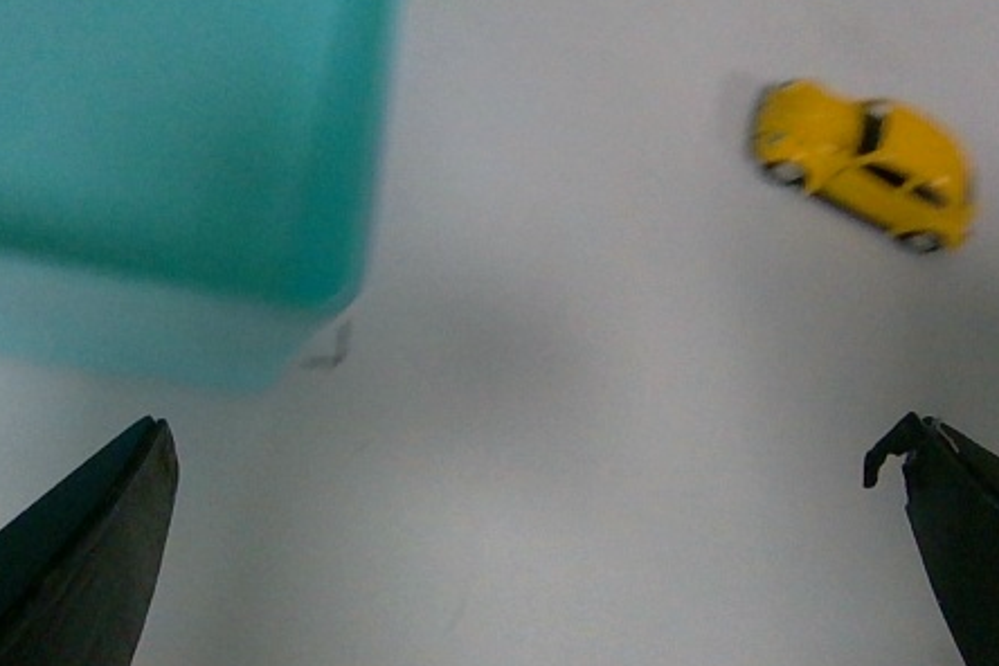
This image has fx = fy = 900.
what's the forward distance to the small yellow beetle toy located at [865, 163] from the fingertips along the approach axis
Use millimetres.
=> 261 mm or so.
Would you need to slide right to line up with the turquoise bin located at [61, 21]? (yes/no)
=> No
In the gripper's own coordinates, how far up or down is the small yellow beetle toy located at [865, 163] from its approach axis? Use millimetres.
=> The up/down offset of the small yellow beetle toy located at [865, 163] from the tool axis, in the gripper's own frame, is 91 mm down.
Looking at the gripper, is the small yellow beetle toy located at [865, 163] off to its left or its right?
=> It's right for the small yellow beetle toy located at [865, 163].
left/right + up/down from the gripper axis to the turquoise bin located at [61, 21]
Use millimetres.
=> Aligning the claw with the turquoise bin located at [61, 21] in the gripper's frame takes 148 mm left and 27 mm down.
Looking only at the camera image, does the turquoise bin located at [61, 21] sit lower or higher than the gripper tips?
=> In the camera image, the turquoise bin located at [61, 21] appears higher than the gripper tips.
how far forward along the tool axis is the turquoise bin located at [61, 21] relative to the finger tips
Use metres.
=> Looks like 0.247 m.
